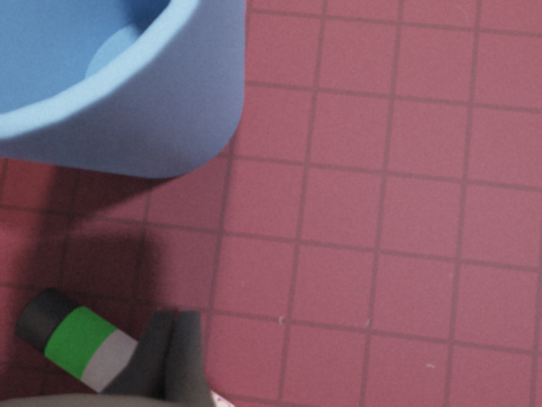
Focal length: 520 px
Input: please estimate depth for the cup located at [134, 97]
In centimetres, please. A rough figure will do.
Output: Roughly 7 centimetres from the viewpoint.
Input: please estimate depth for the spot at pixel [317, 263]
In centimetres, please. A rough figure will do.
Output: Roughly 16 centimetres from the viewpoint.
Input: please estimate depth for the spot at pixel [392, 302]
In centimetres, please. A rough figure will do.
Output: Roughly 16 centimetres from the viewpoint.
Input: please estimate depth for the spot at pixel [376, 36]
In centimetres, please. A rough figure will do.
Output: Roughly 17 centimetres from the viewpoint.
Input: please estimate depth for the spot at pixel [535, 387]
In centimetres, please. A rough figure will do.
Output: Roughly 15 centimetres from the viewpoint.
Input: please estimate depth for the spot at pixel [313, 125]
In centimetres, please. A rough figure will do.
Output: Roughly 17 centimetres from the viewpoint.
